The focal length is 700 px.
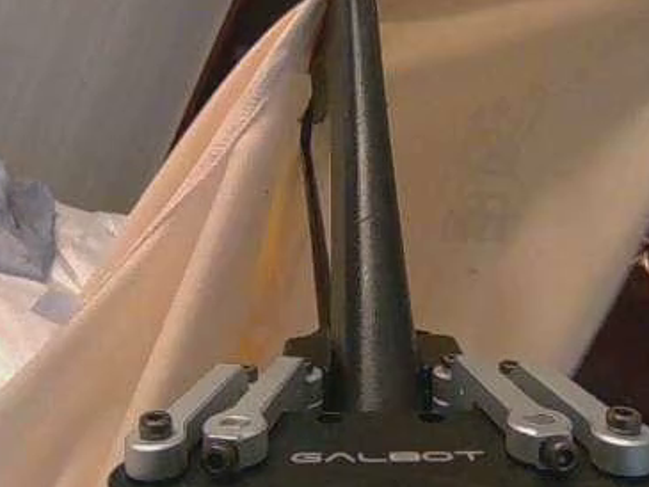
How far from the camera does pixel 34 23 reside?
3362 mm

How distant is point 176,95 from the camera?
12.899ft

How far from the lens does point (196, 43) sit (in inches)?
152.98

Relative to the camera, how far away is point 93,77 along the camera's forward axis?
3.63m

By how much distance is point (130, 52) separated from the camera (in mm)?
3688

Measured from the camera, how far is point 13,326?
3.076 feet

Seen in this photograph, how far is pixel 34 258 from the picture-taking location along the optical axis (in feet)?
3.86

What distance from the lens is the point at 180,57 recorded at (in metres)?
3.87
